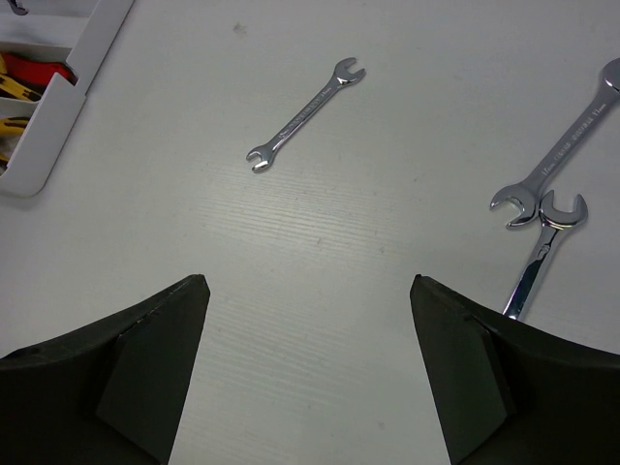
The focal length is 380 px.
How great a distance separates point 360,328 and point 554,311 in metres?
0.138

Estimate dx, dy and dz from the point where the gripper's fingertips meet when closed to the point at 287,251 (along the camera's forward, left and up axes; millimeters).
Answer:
(178, 17, 3)

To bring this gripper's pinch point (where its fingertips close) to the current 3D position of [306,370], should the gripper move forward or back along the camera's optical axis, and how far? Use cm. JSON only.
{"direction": "forward", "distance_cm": 14.3}

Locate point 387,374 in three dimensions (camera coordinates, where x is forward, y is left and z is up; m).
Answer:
(0.278, -0.060, -0.105)

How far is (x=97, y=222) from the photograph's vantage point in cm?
38.2

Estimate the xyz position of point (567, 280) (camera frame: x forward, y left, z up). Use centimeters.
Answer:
(27.2, -18.8, -3.6)

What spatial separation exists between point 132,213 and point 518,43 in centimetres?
39.7

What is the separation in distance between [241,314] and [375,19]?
1.043 ft

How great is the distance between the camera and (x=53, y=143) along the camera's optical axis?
41.1 cm

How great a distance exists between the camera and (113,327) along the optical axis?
0.091 meters

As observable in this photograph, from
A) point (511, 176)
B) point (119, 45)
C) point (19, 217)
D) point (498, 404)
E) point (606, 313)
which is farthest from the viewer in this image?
point (119, 45)

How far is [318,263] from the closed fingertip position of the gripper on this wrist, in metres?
0.169

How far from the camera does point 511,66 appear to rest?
33.6 centimetres

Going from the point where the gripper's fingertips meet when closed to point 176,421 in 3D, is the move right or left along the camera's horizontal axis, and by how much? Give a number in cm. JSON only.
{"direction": "left", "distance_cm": 4.1}

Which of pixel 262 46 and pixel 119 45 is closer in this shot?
pixel 262 46

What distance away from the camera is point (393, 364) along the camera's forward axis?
0.917ft

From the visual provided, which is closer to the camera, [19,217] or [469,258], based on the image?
[469,258]

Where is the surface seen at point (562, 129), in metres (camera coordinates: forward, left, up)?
(0.307, -0.208, 0.083)

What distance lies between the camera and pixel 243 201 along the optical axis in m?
0.352

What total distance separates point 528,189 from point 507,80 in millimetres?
106

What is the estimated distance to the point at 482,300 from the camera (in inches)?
11.03

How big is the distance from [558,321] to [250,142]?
29.5cm

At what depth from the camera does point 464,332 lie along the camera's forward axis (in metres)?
0.095

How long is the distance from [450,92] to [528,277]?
17.4 centimetres

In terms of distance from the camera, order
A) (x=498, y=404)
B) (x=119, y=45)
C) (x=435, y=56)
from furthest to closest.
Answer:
(x=119, y=45)
(x=435, y=56)
(x=498, y=404)

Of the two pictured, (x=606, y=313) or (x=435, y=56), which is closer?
(x=606, y=313)

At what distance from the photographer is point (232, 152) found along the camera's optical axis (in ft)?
1.221
